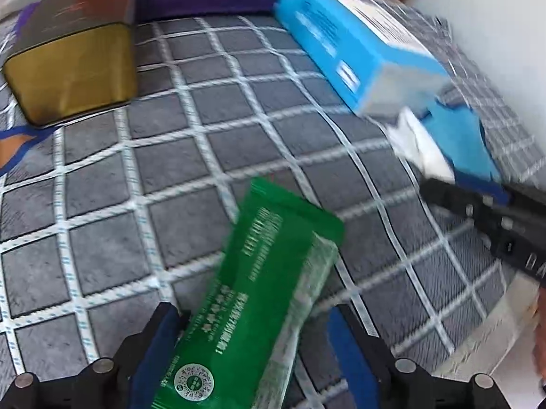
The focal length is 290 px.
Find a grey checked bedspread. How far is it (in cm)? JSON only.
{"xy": [174, 172], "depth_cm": 14.5}
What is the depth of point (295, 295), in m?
0.129
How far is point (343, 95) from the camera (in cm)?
19.2
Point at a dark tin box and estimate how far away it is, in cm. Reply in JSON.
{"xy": [76, 50], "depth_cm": 10.7}
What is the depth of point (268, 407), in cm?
10.7
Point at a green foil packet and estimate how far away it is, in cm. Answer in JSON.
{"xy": [268, 294], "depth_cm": 12.7}
